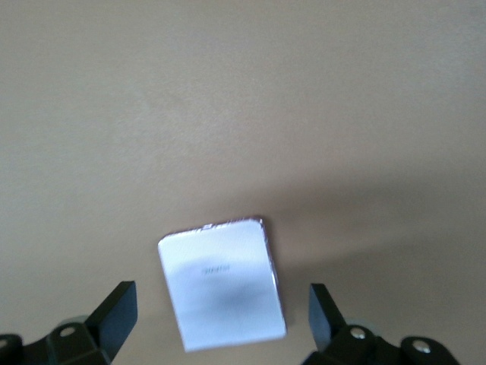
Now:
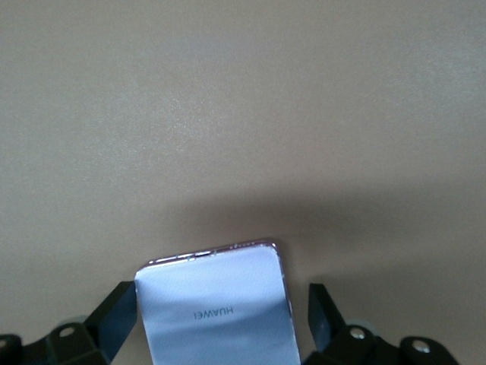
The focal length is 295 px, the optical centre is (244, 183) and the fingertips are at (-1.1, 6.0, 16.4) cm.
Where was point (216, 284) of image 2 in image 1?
[217, 249]
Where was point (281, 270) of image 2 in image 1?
[264, 238]
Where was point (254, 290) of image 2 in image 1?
[244, 253]
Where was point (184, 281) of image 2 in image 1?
[193, 247]
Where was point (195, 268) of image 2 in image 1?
[201, 237]
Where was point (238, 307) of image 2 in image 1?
[233, 265]
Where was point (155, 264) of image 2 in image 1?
[172, 235]
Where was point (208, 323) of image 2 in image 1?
[213, 278]
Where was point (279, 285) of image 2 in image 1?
[263, 249]
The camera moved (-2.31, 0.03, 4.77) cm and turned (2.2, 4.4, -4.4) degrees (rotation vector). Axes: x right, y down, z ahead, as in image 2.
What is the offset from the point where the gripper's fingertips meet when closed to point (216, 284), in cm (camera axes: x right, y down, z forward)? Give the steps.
Same point in image 1: (217, 249)
Lens distortion: small
With the camera's turn undone = (217, 249) rotated by (-2.2, -4.4, 4.4) degrees = (188, 259)
Disparity in x = 188 − 216 = -28 px
Pixels from centre = 188 − 244 = -56 px
Depth = (focal length × move right − pixels from centre × move ahead) / disparity = (295 × (-2.31) − (-56) × 4.77) / (-28) = (-681.45 − (-267.12)) / (-28) = -414.33 / (-28) = 14.8 cm
Right of the camera = (x − centre x) × depth / focal length = (216 − 244) × 14.8 / 295 = -1.4 cm
Down from the camera = (y − centre y) × depth / focal length = (284 − 183) × 14.8 / 295 = 5.1 cm
Offset = (right, down, depth) − fingertips = (-1.4, 5.1, 14.8) − (-1.1, 6.0, 16.4) = (-0.3, -0.9, -1.6) cm
Between the fingers? maybe
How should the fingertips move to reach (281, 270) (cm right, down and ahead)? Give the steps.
Same point in image 1: (264, 238)
Lens distortion: small
With the camera's turn undone = (264, 238) rotated by (-2.2, -4.4, 4.4) degrees = (237, 250)
Disparity in x = 237 − 281 = -44 px
Pixels from centre = 237 − 244 = -7 px
Depth = (focal length × move right − pixels from centre × move ahead) / disparity = (295 × (-2.31) − (-7) × 4.77) / (-44) = (-681.45 − (-33.39)) / (-44) = -648.06 / (-44) = 14.7 cm
Right of the camera = (x − centre x) × depth / focal length = (281 − 244) × 14.7 / 295 = 1.8 cm
Down from the camera = (y − centre y) × depth / focal length = (270 − 183) × 14.7 / 295 = 4.3 cm
Offset = (right, down, depth) − fingertips = (1.8, 4.3, 14.7) − (-1.1, 6.0, 16.4) = (2.9, -1.7, -1.7) cm
Between the fingers? maybe
